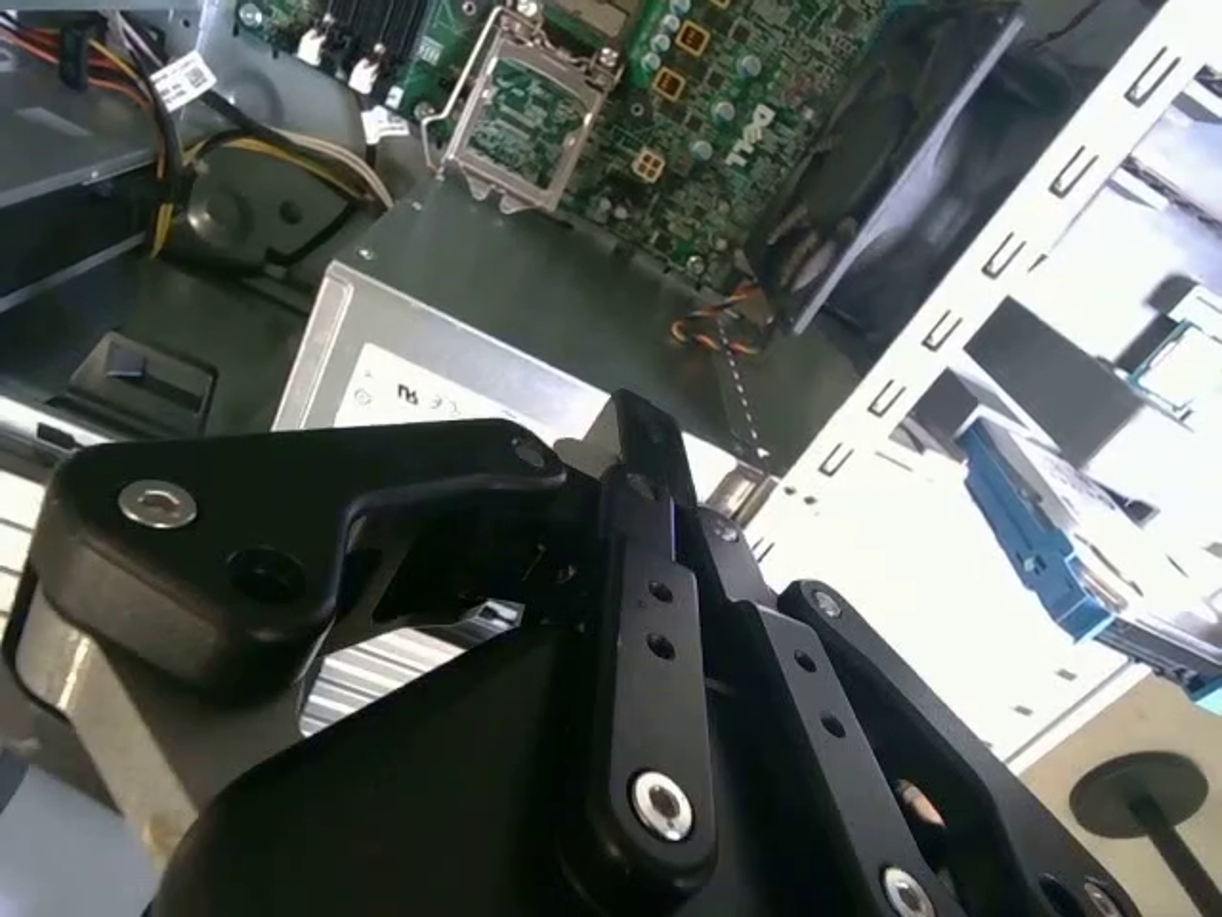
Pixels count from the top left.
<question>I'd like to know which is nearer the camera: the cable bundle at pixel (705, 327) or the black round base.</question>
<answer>the cable bundle</answer>
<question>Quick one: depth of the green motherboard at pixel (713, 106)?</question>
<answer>310 mm</answer>
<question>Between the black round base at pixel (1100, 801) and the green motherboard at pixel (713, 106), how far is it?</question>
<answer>2204 mm</answer>
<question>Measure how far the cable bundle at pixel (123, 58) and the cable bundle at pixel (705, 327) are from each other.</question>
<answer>242 mm</answer>
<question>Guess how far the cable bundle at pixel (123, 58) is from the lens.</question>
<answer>280 mm</answer>
